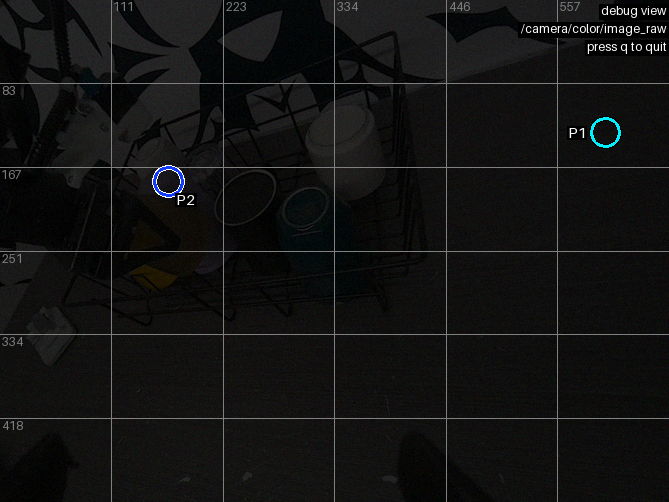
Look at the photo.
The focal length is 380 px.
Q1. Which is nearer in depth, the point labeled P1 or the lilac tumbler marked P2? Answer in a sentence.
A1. Of the point labeled P1 and the lilac tumbler marked P2, the one in front from the camera's view is the lilac tumbler marked P2.

